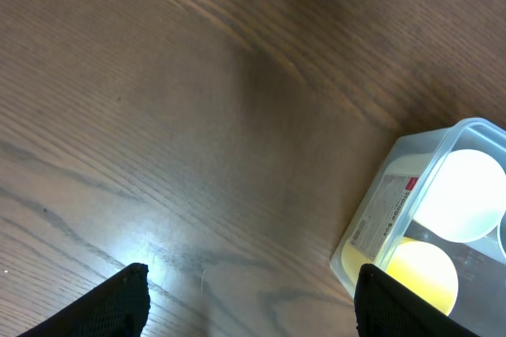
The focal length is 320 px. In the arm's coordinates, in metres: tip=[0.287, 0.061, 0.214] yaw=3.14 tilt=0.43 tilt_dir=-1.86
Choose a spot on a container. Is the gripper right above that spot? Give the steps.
Container: at (505, 305)
Spot straight below the gripper: (216, 193)
Gap right in the picture ≈ 0.332 m
Gap up in the picture ≈ -0.131 m
Picture right, in the arm's axes = (cos(yaw), sin(yaw)) = (cos(3.14), sin(3.14)) = (-1.000, 0.002)
Picture up, in the arm's axes = (-sin(yaw), cos(yaw)) = (-0.002, -1.000)
Move = gap right × picture right + gap up × picture up = 0.332 × (-1.000, 0.002) + (-0.131) × (-0.002, -1.000) = (-0.332, 0.132) m
Goal = tip + move = (0.287, 0.061) + (-0.332, 0.132) = (-0.045, 0.193) m
Distance to move = √((-0.332)² + 0.132²) = 0.357 m
Lined up (within 0.02 m)? 0.357 ≥ 0.02, so no
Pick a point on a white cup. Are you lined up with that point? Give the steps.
White cup: at (462, 206)
Spot straight below the gripper: (216, 193)
Gap right in the picture ≈ 0.195 m
Gap up in the picture ≈ -0.002 m
Picture right, in the arm's axes = (cos(yaw), sin(yaw)) = (cos(3.14), sin(3.14)) = (-1.000, 0.002)
Picture up, in the arm's axes = (-sin(yaw), cos(yaw)) = (-0.002, -1.000)
Move = gap right × picture right + gap up × picture up = 0.195 × (-1.000, 0.002) + (-0.002) × (-0.002, -1.000) = (-0.195, 0.002) m
Goal = tip + move = (0.287, 0.061) + (-0.195, 0.002) = (0.092, 0.063) m
Distance to move = √((-0.195)² + 0.002²) = 0.195 m
Lined up (within 0.02 m)? 0.195 ≥ 0.02, so no
